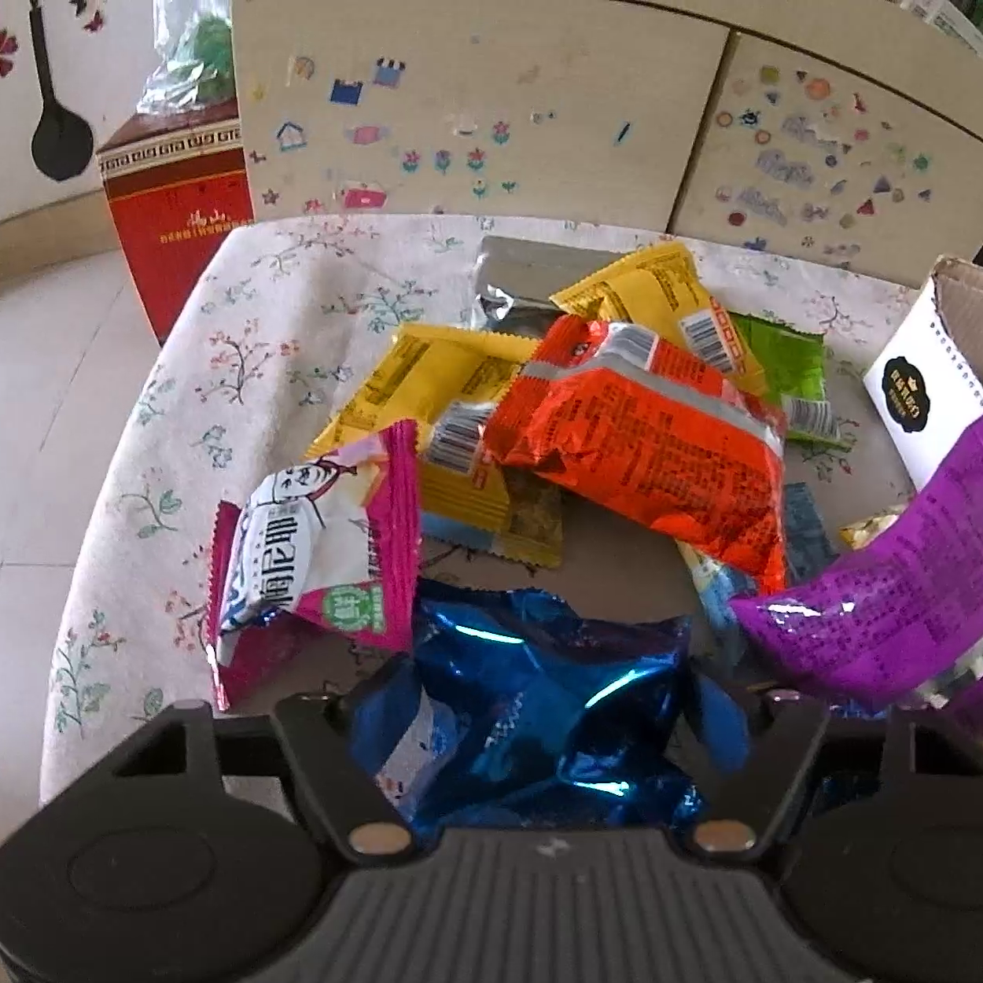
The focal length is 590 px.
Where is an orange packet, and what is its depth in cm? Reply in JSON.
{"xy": [613, 413], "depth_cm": 17.0}
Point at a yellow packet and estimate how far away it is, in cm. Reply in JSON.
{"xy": [443, 377], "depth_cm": 18.7}
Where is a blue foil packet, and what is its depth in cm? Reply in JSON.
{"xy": [521, 712], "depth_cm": 11.6}
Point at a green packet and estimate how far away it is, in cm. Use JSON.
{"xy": [793, 356], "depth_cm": 25.2}
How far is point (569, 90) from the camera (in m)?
0.245
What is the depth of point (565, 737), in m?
0.116
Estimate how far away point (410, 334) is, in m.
0.200
